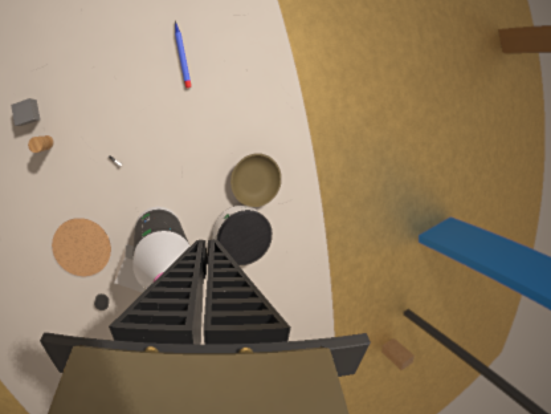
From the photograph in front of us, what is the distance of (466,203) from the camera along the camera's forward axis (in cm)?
222.9

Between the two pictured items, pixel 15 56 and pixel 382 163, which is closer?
pixel 15 56

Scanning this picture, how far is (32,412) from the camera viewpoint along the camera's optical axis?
1.245 ft

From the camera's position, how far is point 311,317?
0.575 metres

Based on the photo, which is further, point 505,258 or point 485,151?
point 485,151

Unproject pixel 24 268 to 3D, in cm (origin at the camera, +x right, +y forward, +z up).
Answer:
(-36.3, 33.6, -9.2)

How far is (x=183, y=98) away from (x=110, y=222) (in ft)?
0.649

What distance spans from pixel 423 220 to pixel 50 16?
7.258 feet

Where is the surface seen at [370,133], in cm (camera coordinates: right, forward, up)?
(53.3, 162.8, 40.2)

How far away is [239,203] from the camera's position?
453 mm

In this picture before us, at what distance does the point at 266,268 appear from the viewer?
50.2 cm

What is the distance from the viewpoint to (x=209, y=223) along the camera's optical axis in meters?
0.442

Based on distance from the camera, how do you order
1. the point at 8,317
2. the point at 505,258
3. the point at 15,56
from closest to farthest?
1. the point at 15,56
2. the point at 8,317
3. the point at 505,258

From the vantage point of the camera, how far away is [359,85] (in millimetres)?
1530

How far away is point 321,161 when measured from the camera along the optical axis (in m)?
1.537

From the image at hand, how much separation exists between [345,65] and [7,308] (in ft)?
5.403

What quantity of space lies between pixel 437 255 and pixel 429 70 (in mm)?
1352
